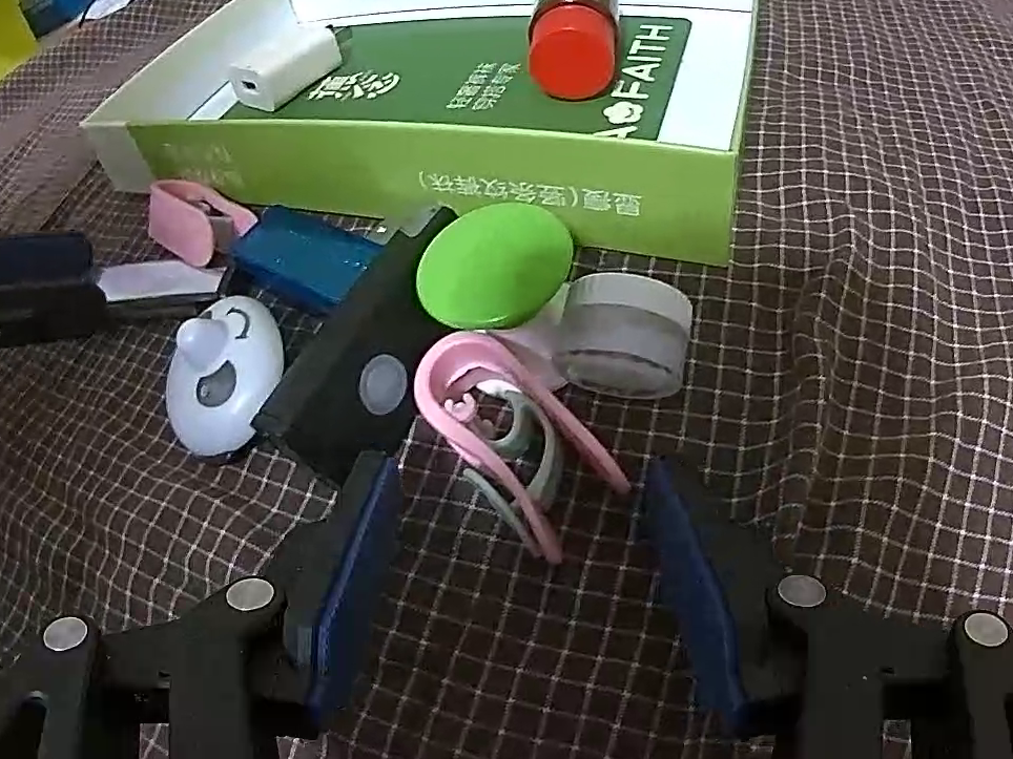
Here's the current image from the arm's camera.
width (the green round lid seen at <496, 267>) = 3.2 cm
